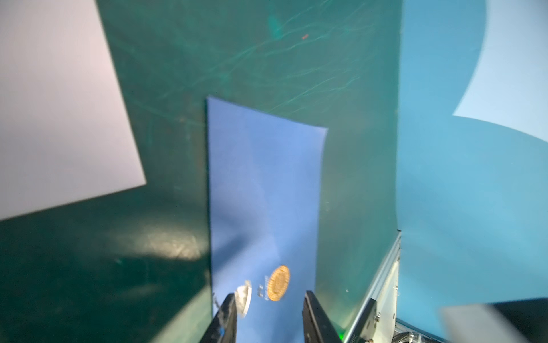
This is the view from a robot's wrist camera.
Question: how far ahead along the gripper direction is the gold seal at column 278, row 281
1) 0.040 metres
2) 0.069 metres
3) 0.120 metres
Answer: 1

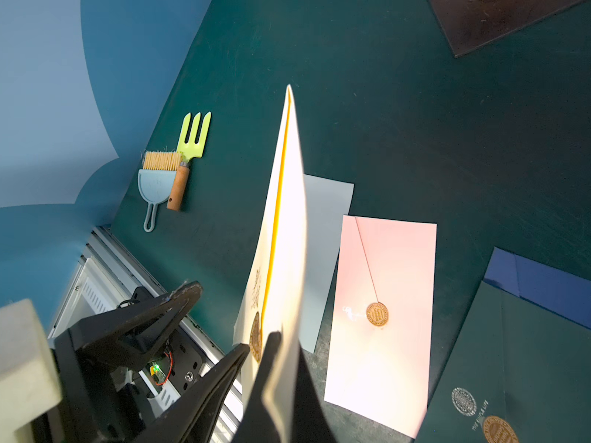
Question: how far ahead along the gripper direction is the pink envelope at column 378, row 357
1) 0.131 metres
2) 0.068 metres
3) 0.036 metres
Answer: 1

